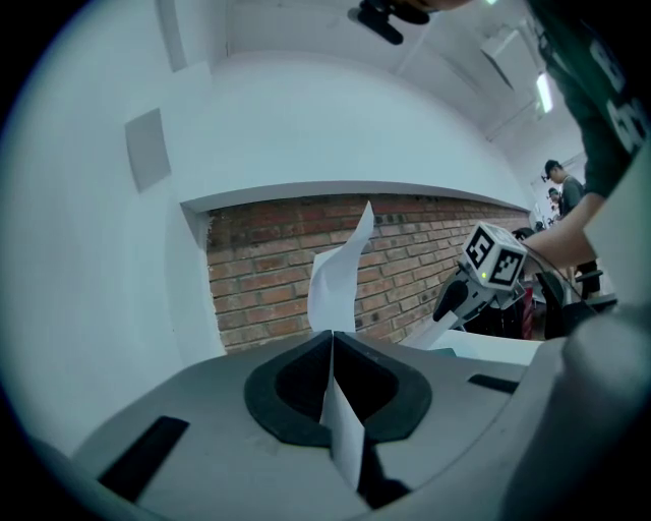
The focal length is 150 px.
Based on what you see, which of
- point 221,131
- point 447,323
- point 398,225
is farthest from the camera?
point 398,225

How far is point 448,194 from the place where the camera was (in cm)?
76.2

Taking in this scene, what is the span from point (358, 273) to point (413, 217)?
0.450 meters

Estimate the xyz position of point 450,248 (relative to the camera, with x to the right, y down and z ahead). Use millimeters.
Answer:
(715, -60, 776)

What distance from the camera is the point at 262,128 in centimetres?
45.6

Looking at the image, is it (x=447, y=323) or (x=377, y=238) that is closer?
(x=447, y=323)

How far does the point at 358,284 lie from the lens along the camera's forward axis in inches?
23.56

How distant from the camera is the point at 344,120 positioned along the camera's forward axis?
565 millimetres

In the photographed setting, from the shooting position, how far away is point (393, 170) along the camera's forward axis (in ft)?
1.879

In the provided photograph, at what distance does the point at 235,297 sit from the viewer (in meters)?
0.483

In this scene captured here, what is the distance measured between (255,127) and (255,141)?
8.7 centimetres

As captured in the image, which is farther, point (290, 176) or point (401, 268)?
point (401, 268)

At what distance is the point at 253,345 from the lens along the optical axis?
0.463 metres

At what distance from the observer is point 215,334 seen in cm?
42.2

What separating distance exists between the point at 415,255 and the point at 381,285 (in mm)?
248

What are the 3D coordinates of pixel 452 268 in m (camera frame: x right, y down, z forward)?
(0.709, 0.054, 0.753)

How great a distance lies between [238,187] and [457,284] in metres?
0.611
